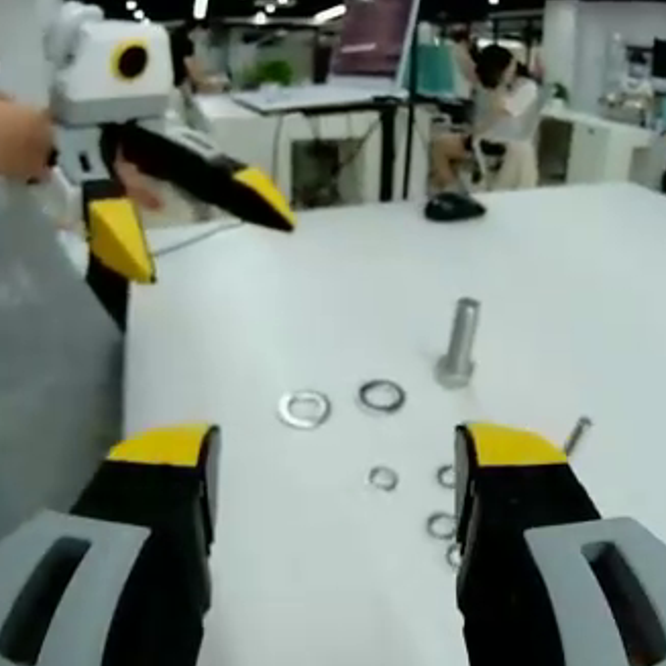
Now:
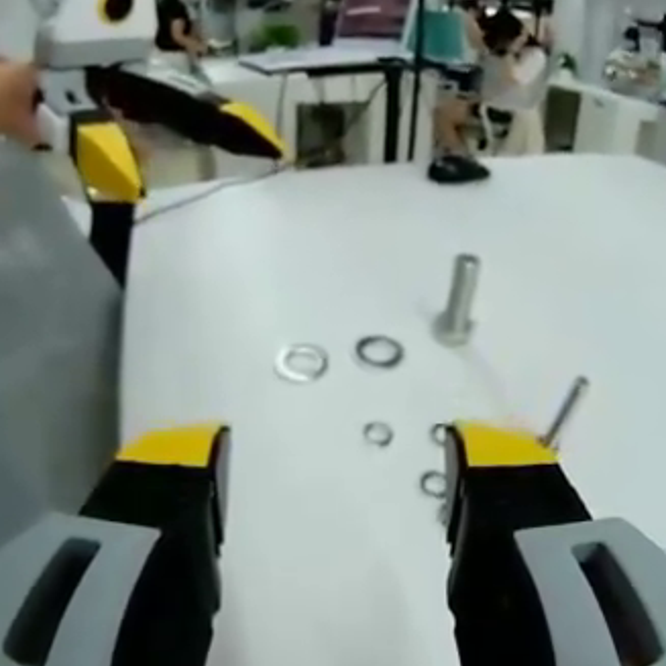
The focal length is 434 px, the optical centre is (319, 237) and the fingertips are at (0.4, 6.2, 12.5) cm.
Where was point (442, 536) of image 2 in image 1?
[451, 564]
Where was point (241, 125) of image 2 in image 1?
[255, 196]
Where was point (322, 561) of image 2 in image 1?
[328, 600]
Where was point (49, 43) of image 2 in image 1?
[64, 99]
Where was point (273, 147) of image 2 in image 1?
[285, 219]
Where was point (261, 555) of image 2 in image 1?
[261, 588]
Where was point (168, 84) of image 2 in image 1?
[181, 143]
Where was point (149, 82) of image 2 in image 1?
[163, 140]
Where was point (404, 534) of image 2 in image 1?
[408, 572]
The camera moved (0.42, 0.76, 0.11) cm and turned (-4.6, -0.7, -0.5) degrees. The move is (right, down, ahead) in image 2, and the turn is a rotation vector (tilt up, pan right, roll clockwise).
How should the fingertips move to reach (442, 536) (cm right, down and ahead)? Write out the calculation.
Match in image 1: (451, 564)
Lens distortion: too large to triangulate
Depth ≈ 16.9 cm
Right of the camera ≈ 6.0 cm
Down from the camera ≈ 14.6 cm
From the fingertips = (right, down, depth) − fingertips = (6.0, 14.6, 16.9) − (0.4, 6.2, 12.5) = (5.6, 8.4, 4.4) cm
Is that point where the fingertips would close? no
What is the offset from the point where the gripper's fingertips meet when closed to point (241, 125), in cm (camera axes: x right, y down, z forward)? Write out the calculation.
Match in image 1: (255, 196)
Lens distortion: too large to triangulate
Depth ≈ 24.2 cm
Right of the camera ≈ -4.5 cm
Down from the camera ≈ -6.5 cm
From the fingertips = (right, down, depth) − fingertips = (-4.5, -6.5, 24.2) − (0.4, 6.2, 12.5) = (-4.9, -12.7, 11.7) cm
Is that point where the fingertips would close? no
